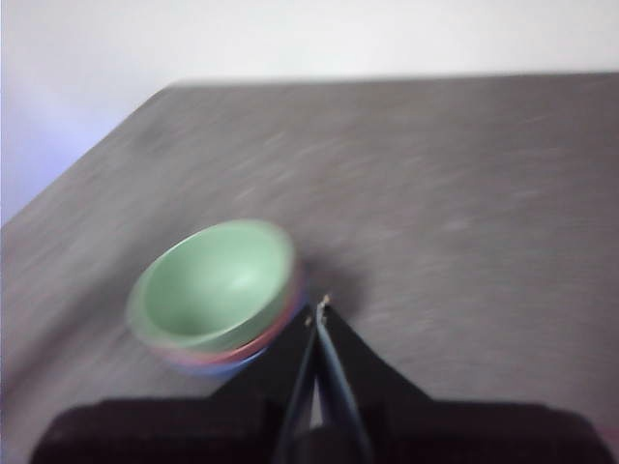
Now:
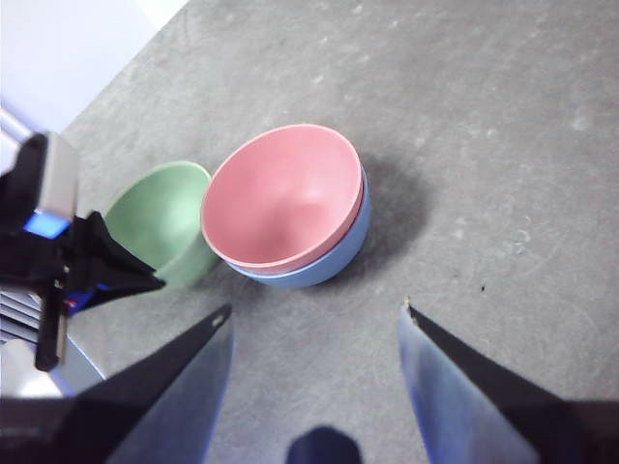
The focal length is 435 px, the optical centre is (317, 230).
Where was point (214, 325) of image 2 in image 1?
on the gripper
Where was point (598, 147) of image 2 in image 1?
[470, 241]
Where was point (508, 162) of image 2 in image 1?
[406, 256]
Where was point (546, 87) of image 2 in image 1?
[428, 198]
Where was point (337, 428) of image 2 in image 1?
out of view
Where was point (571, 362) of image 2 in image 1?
hidden
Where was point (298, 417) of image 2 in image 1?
out of view
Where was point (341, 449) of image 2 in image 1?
out of view
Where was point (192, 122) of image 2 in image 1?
[122, 233]
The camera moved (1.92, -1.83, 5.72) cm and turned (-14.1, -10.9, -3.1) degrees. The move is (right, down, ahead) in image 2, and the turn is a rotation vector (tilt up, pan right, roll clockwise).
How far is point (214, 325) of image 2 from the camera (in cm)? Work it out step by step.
Same point in image 1: it moves with the camera, so can't triangulate
Estimated depth ≈ 11.2 cm
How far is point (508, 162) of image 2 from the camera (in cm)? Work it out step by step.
Same point in image 1: (406, 256)
Lens distortion: small
Without the rotation = (406, 256) rotated by (14.1, 10.9, 3.1) degrees = (501, 154)
Disparity in y = 154 − 162 = -8 px, too small to triangulate
Estimated depth ≈ 40.5 cm
